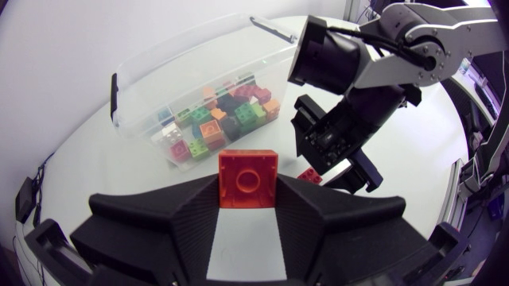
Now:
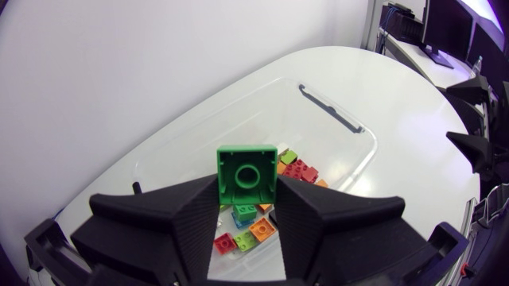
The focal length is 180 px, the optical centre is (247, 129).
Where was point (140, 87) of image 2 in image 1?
[133, 36]
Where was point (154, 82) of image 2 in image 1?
[146, 32]
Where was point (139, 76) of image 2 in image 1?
[134, 27]
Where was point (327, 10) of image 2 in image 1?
out of view
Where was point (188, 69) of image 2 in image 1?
[174, 24]
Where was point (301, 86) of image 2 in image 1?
[251, 17]
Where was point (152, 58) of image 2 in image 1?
[145, 13]
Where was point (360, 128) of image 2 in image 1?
[292, 35]
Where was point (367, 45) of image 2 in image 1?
[350, 17]
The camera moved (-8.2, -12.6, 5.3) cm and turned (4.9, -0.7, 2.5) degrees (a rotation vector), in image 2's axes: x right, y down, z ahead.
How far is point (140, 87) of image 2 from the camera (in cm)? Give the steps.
Match in image 1: (133, 36)
Lens distortion: too large to triangulate
Depth by eye: about 39.5 cm
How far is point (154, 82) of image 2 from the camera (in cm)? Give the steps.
Match in image 1: (146, 32)
Lens distortion: too large to triangulate
Depth by eye: about 41.5 cm
